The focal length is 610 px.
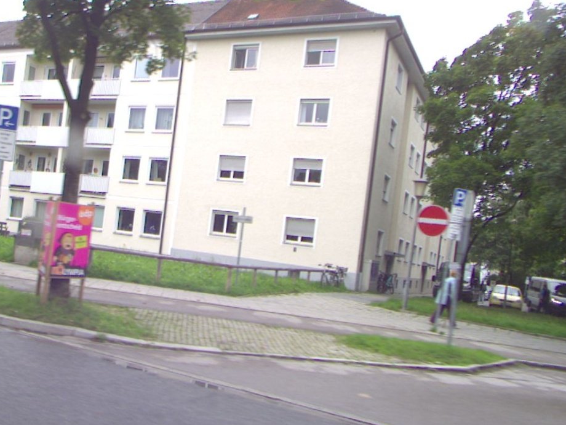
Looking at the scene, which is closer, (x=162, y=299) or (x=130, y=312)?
(x=130, y=312)

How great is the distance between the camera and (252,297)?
17.2 m

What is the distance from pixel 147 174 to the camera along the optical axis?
114 ft

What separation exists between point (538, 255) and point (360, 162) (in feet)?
36.6

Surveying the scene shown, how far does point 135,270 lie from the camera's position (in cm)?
1741

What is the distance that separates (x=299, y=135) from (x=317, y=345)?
70.5ft

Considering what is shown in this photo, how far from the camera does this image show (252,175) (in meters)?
32.4

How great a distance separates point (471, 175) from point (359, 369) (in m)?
19.4

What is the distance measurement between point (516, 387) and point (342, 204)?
67.3 feet

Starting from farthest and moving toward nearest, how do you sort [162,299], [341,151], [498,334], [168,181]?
[168,181]
[341,151]
[498,334]
[162,299]

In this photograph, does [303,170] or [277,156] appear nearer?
[277,156]

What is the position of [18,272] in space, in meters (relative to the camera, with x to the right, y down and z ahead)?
(-6.66, 1.45, 14.47)

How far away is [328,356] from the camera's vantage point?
1013 cm

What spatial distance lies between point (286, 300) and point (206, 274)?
2874 mm

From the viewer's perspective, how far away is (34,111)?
39.7m

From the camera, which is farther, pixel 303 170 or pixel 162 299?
pixel 303 170

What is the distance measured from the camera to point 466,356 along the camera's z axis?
11.8 metres

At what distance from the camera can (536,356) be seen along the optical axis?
14071 millimetres

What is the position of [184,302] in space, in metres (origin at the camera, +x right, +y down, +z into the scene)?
(-2.28, 1.99, 13.80)

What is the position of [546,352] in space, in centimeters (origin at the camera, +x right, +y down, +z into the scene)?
(594, 312, 1516)

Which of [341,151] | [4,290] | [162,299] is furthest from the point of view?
[341,151]

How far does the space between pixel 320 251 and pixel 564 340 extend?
13.7 metres

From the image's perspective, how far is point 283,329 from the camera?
12295mm
